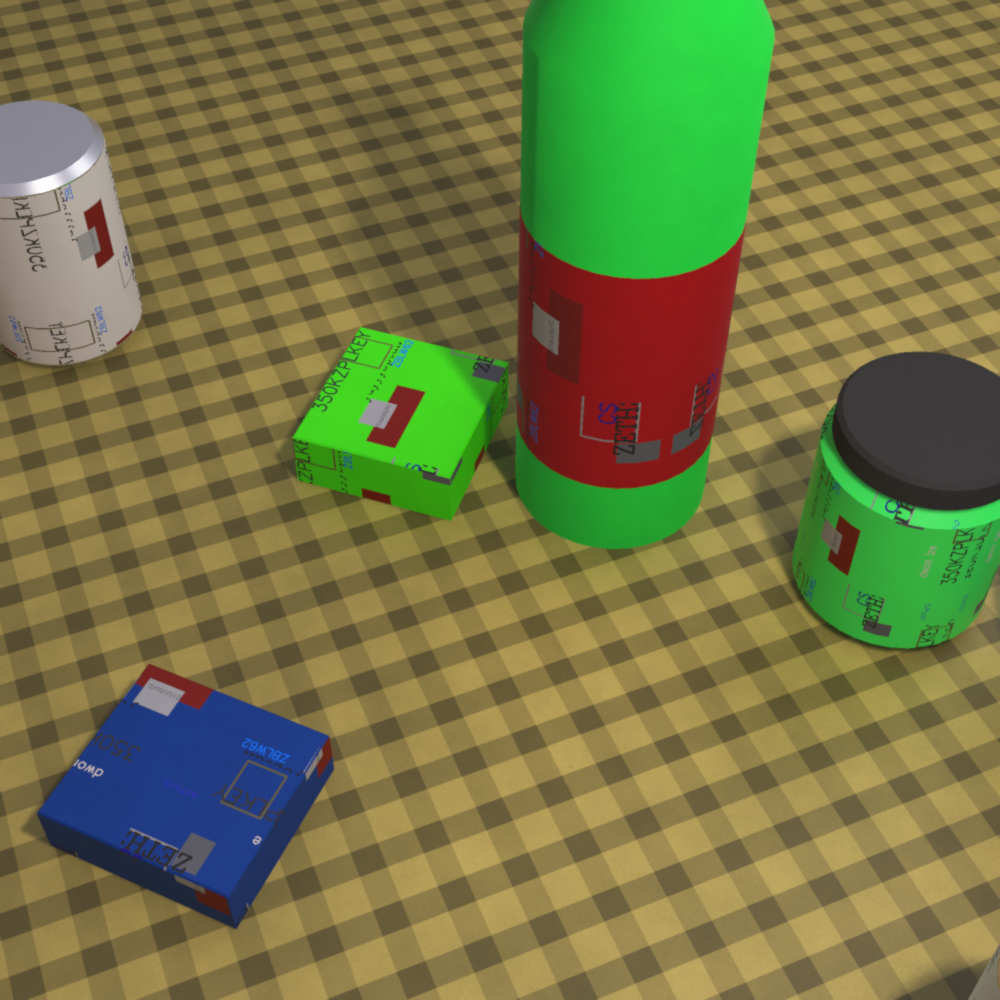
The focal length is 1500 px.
* **the can at (61, 239) depth estimate:** 27.1 in.
* **the jar at (904, 501) camera range:** 22.3 in.
* **further back: the box at (402, 423) or point (703, 132):** The box at (402, 423).
